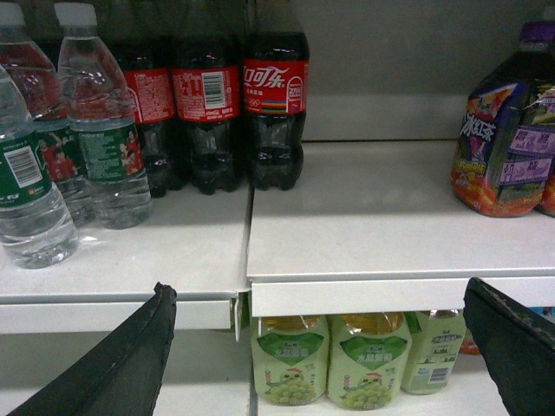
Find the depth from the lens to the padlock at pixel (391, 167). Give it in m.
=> I can't tell, because I don't see any padlock.
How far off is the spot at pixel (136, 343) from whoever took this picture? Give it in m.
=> 0.076m
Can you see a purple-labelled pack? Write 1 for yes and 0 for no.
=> 1
